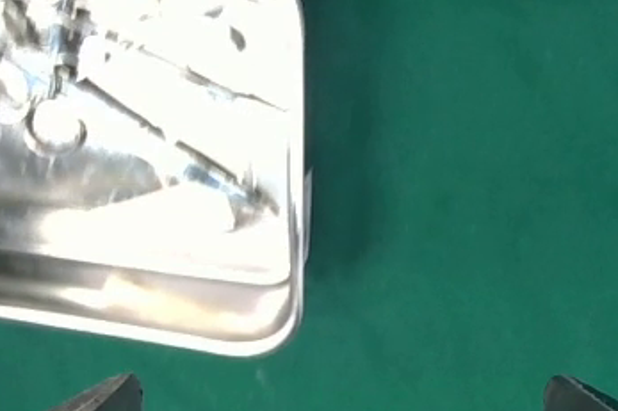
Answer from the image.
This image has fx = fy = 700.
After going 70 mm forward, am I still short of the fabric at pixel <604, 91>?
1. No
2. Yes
2
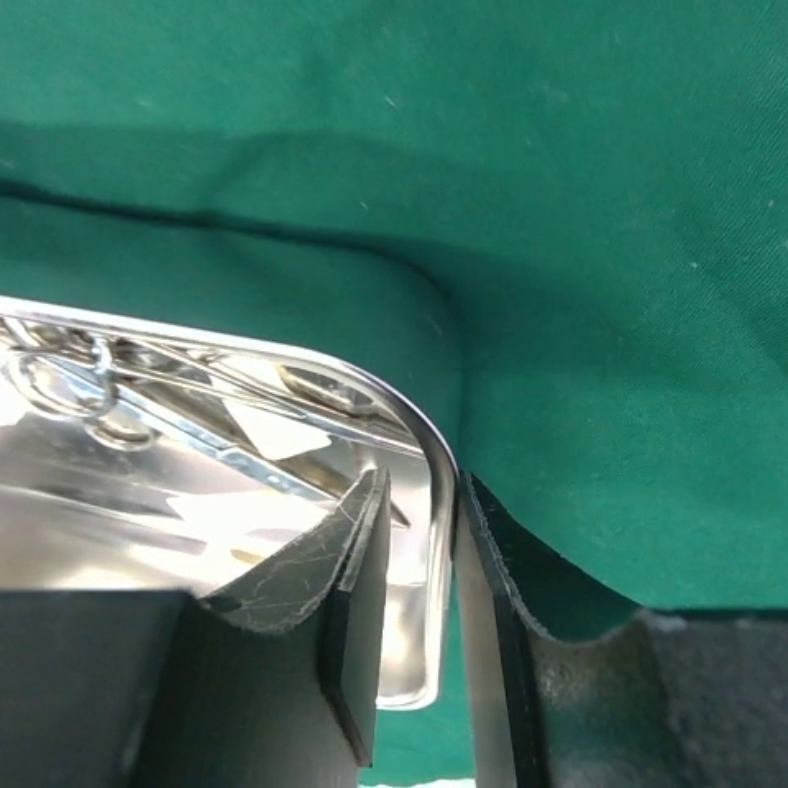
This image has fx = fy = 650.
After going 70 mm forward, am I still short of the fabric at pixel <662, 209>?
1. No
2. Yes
1
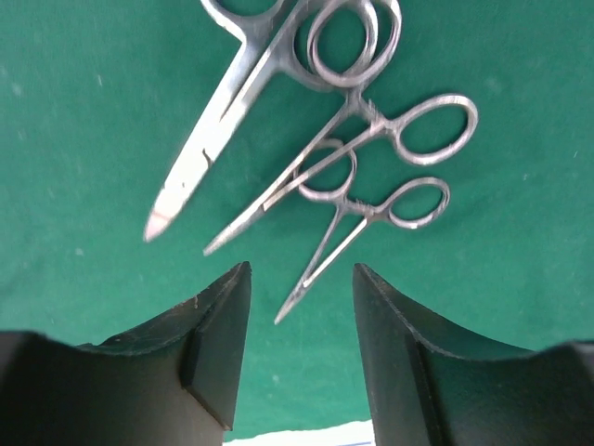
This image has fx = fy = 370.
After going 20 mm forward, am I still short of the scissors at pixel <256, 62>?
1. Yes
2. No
1
